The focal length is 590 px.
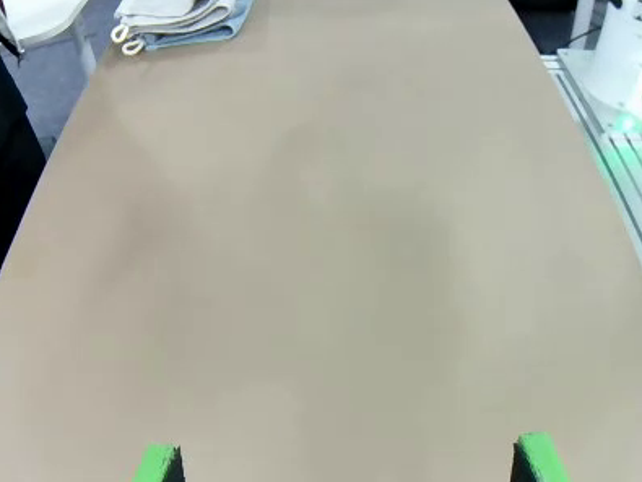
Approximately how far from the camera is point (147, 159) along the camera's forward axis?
615 mm

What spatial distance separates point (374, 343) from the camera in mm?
440

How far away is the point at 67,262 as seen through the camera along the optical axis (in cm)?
52.6

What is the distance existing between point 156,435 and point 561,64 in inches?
34.63

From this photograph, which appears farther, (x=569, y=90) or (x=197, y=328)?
(x=569, y=90)

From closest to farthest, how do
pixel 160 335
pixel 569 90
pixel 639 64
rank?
pixel 160 335, pixel 639 64, pixel 569 90

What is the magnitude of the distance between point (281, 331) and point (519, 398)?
0.187 meters

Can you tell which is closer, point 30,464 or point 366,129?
point 30,464

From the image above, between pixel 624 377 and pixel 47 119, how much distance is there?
2.445 meters

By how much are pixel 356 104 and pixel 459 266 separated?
0.253m

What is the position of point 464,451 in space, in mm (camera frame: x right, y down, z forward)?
(97, 143, 374)

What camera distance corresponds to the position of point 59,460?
391 mm

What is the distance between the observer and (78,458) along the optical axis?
391 millimetres

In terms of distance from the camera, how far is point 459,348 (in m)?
0.430

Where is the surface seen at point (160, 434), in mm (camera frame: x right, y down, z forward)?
(-118, 138, 401)

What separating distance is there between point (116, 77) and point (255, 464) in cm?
57.9

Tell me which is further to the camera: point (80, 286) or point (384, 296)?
point (80, 286)

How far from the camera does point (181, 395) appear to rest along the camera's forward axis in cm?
42.2

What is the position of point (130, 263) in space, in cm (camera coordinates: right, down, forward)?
(-17.2, 1.9, 51.7)

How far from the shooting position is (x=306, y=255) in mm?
504

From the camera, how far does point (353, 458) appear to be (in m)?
0.379

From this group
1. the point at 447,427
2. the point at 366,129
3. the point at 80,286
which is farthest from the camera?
the point at 366,129

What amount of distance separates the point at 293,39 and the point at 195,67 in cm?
13.5
